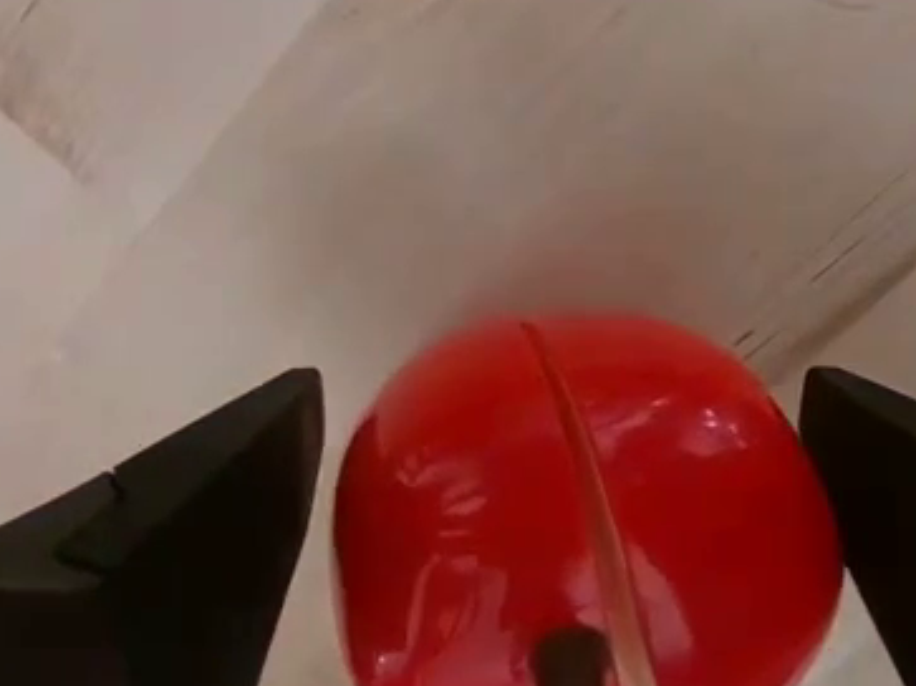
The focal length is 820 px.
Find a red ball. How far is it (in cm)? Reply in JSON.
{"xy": [581, 482], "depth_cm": 8.3}
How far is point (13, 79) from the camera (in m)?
0.134
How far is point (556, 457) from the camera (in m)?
0.084
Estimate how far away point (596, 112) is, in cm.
12.6
